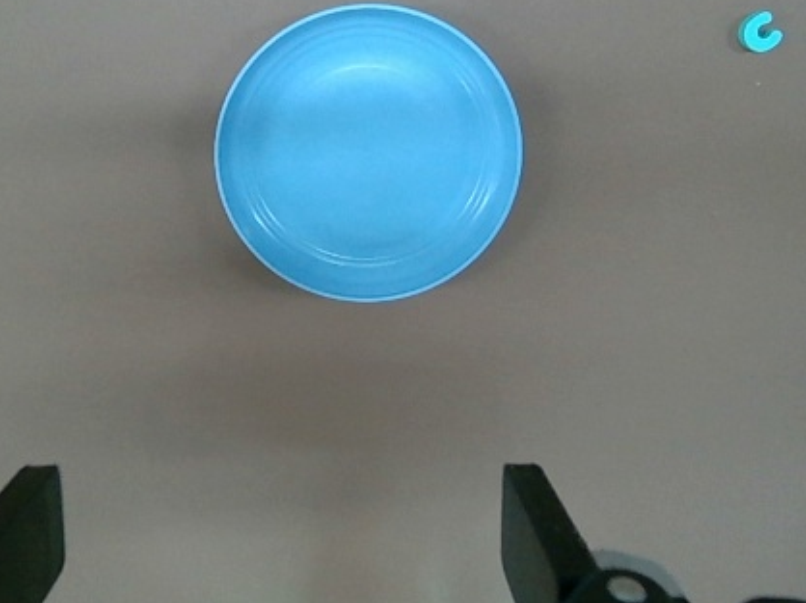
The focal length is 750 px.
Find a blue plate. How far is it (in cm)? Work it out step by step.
Location: (371, 137)
Endpoints: (216, 152), (521, 152)
Apparent span = 521 - 216 = 305 px
Real span ≈ 19.6 cm
Depth = focal length * real span / apparent span = 750 * 19.6 / 305 = 48.2 cm
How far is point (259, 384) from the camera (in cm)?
55.6
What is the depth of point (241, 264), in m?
0.53
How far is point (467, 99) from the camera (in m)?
0.48
